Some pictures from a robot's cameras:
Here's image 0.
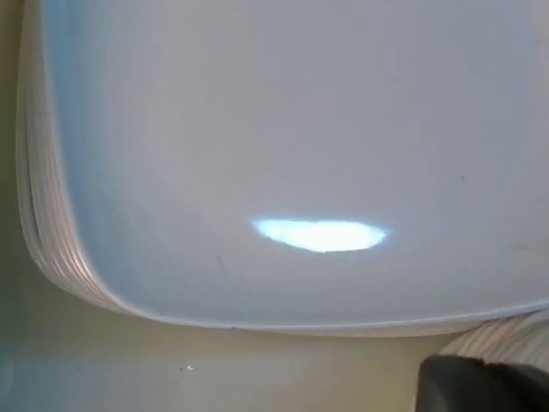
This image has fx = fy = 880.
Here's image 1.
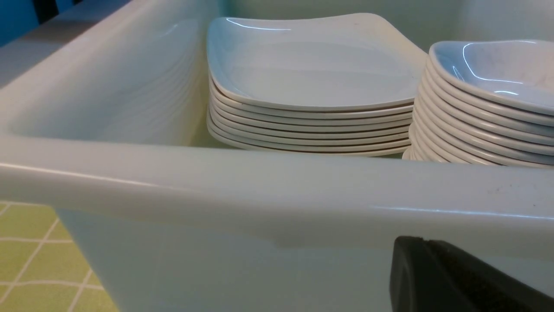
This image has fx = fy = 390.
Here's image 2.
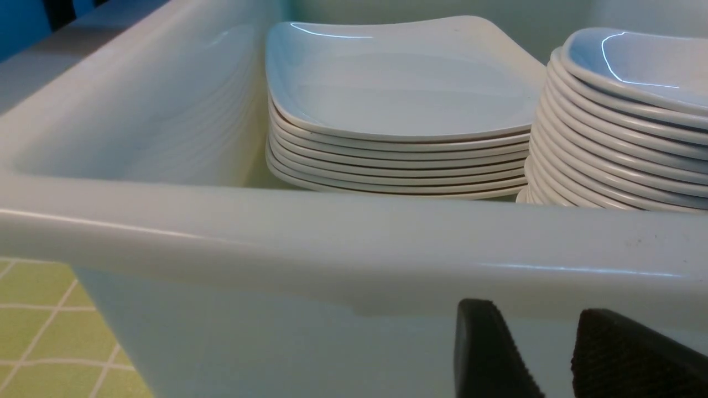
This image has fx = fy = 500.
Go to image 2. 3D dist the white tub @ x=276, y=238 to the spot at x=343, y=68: 334 mm
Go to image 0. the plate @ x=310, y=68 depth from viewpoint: 354 mm
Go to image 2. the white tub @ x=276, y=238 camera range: 122 mm
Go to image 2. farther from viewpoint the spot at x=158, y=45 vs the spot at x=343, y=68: the spot at x=343, y=68
